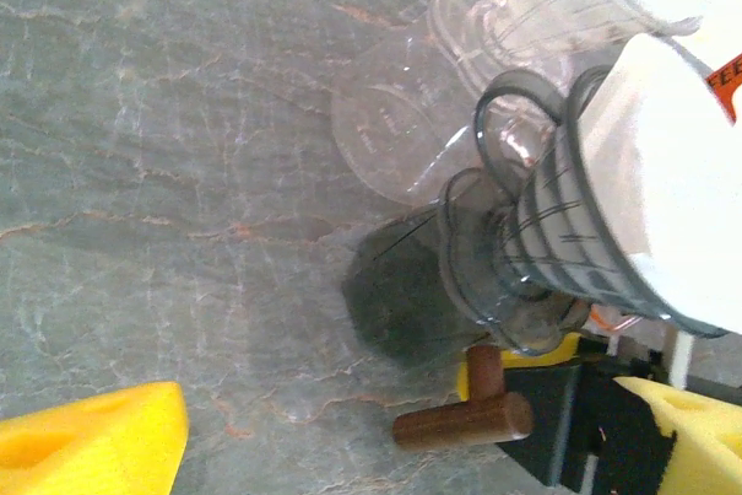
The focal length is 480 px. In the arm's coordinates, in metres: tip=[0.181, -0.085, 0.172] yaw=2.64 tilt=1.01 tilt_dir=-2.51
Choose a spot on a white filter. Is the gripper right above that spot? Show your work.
White filter: at (675, 177)
Going straight down, the gripper lands at: (198, 428)
Offset right in the image ≈ 0.090 m
Offset up in the image ≈ 0.067 m
Image right, in the arm's axes = (cos(yaw), sin(yaw)) = (cos(2.64), sin(2.64)) = (-0.877, 0.481)
Image up, in the arm's axes = (-sin(yaw), cos(yaw)) = (-0.481, -0.877)
Move = offset right × image right + offset up × image up = 0.090 × (-0.877, 0.481) + 0.067 × (-0.481, -0.877) = (-0.111, -0.015) m
New position = tip + move = (0.181, -0.085) + (-0.111, -0.015) = (0.070, -0.100) m
Length of the move = √((-0.111)² + (-0.015)²) = 0.112 m
Lined up (within 0.02 m)? 0.112 ≥ 0.02, so no
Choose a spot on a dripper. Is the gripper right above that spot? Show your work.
Dripper: at (540, 245)
Going straight down, the gripper lands at: (198, 428)
Offset right in the image ≈ 0.081 m
Offset up in the image ≈ 0.059 m
Image right, in the arm's axes = (cos(yaw), sin(yaw)) = (cos(2.64), sin(2.64)) = (-0.877, 0.481)
Image up, in the arm's axes = (-sin(yaw), cos(yaw)) = (-0.481, -0.877)
Move = offset right × image right + offset up × image up = 0.081 × (-0.877, 0.481) + 0.059 × (-0.481, -0.877) = (-0.099, -0.013) m
New position = tip + move = (0.181, -0.085) + (-0.099, -0.013) = (0.082, -0.098) m
Length of the move = √((-0.099)² + (-0.013)²) = 0.100 m
Lined up (within 0.02 m)? 0.100 ≥ 0.02, so no
